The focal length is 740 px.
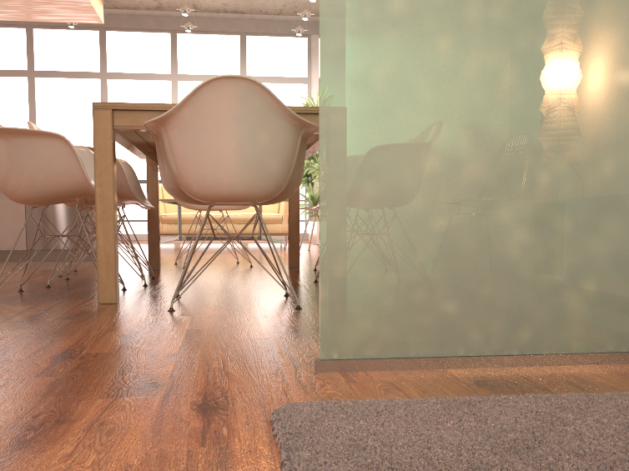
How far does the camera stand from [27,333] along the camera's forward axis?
2245 millimetres

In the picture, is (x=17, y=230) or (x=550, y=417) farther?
(x=17, y=230)

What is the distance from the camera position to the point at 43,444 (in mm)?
1123

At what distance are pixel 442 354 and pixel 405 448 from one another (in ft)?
2.24

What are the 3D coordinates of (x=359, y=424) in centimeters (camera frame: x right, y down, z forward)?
(7, 30, 115)

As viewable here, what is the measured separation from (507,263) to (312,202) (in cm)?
883

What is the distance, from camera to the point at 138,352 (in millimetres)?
1914

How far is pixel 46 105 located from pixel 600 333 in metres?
10.5

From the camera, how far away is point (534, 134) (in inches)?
67.2

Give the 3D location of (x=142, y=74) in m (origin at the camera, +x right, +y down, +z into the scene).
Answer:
(-2.54, -2.36, 11.08)

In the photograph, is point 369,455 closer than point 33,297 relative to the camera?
Yes

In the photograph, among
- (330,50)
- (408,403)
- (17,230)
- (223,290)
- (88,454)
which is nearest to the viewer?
(88,454)

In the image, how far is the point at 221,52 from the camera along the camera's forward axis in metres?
11.2

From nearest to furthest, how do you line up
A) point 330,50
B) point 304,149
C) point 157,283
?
point 330,50, point 304,149, point 157,283

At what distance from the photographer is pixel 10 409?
4.38ft

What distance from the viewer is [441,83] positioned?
1.68m

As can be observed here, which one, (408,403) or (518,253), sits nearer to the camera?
(408,403)

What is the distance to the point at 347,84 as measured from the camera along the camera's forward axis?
1.65m

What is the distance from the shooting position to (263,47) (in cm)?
1129

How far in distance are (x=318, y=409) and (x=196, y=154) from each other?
170 centimetres

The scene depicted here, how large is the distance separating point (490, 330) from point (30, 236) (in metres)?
5.09

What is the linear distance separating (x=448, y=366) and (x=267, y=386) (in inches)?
17.4

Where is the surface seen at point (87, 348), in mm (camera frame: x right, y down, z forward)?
(-613, 304, 1979)
